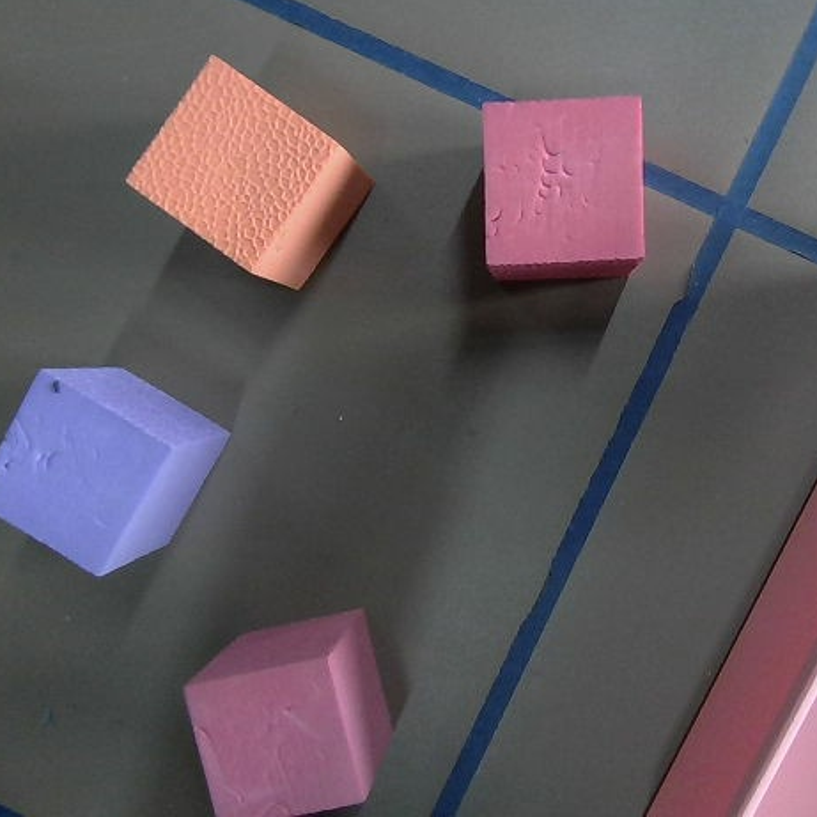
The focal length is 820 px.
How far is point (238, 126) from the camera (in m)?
0.310
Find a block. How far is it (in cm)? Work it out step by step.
Location: (236, 165)
Edge pixels: (169, 119), (336, 236)
Apparent size = √((336 - 169)² + (236 - 119)²) = 204 px
Actual size ≈ 8.0 cm
Distance from the camera = focal length × actual size / apparent size = 820 × 8.0 / 204 = 32.2 cm
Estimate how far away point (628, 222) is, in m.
0.308
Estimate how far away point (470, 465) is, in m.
0.370
